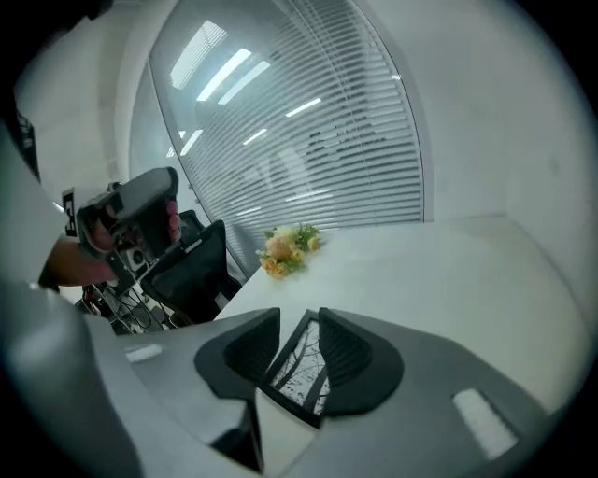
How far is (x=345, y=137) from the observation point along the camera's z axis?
14.22 inches

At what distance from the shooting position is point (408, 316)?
0.168m

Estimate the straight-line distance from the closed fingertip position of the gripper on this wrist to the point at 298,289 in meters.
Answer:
0.222

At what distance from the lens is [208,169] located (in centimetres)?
64.9

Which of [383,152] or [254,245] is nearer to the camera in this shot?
[383,152]

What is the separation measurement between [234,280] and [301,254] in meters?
0.827

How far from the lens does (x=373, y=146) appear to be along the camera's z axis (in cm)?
34.0

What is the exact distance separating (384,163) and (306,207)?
1.019 feet

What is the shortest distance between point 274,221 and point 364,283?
500 mm

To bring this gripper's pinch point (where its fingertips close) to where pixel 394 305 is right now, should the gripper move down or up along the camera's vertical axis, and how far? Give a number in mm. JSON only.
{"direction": "down", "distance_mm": 60}

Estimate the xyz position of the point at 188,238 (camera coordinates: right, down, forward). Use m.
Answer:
(-0.467, 0.003, 0.508)

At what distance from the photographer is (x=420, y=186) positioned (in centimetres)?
32.2

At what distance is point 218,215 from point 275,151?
1.923 feet

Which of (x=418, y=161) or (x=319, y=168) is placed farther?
(x=319, y=168)

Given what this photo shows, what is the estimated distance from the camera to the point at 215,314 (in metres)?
0.696

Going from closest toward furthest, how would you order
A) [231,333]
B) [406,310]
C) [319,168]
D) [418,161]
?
[231,333] < [406,310] < [418,161] < [319,168]

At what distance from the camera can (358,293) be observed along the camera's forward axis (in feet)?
0.813

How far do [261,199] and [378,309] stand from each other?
1.962ft

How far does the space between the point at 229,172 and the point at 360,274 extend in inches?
27.28

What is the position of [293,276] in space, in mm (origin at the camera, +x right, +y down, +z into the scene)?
(-13, 103, 364)

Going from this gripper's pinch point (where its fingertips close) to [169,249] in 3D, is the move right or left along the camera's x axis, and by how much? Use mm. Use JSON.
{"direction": "left", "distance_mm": 187}

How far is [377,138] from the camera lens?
12.78 inches

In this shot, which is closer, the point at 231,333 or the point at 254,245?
the point at 231,333

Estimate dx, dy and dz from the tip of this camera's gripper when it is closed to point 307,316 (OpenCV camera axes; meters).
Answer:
(0.024, 0.096, 0.139)

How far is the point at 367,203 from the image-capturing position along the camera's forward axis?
43.0cm

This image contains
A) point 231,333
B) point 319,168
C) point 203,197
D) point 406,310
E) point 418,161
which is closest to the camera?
point 231,333

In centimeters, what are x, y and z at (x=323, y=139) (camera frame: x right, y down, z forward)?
(7.9, -31.1, 38.9)
